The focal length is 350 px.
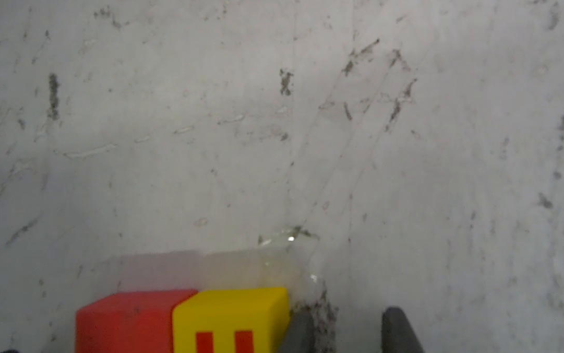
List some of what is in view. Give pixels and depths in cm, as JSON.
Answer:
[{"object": "yellow block", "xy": [228, 340], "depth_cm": 10.1}]

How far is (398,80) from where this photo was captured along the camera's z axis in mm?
97

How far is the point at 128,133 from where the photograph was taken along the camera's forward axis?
0.127 m

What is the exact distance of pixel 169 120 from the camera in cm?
12.2

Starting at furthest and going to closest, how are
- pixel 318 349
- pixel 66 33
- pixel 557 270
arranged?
pixel 66 33, pixel 318 349, pixel 557 270

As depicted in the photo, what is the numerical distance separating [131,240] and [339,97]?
79 mm

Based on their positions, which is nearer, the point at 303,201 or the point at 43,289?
the point at 303,201

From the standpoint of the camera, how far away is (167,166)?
12.2 cm

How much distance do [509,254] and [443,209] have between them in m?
0.020

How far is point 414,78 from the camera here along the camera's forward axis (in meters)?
0.096

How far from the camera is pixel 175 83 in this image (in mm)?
121

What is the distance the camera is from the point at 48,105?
5.40 inches

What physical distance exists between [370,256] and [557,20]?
0.267 feet

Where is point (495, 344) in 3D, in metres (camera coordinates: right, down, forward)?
(0.057, 0.042, 0.092)

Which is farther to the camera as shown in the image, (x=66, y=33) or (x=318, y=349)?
(x=66, y=33)

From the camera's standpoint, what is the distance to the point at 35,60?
13.9 centimetres

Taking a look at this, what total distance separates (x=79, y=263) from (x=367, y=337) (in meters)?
0.095

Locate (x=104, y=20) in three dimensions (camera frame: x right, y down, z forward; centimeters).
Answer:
(-6.0, -5.2, 13.0)
